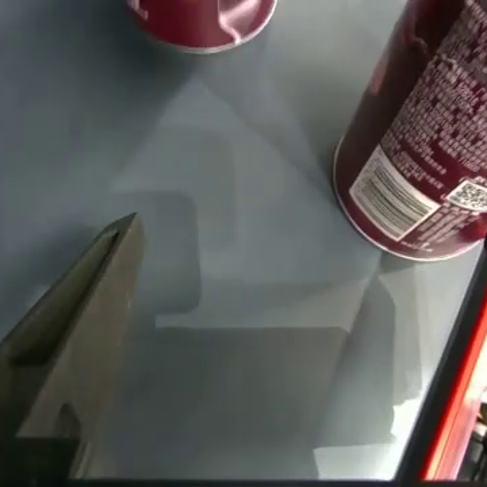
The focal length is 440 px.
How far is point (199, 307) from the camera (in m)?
0.16
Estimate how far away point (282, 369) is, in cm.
15.2
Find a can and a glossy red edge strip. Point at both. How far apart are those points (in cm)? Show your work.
Can: at (199, 26), depth ≈ 17.1 cm
Glossy red edge strip: at (461, 413), depth ≈ 15.6 cm
Gap across the image ≈ 17.3 cm
Depth gap = 17.1 − 15.6 = 1.5 cm
Total distance = √(gap across the image² + depth gap²) = √(17.3² + 1.5²) = 17.4 cm
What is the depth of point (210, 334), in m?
0.15
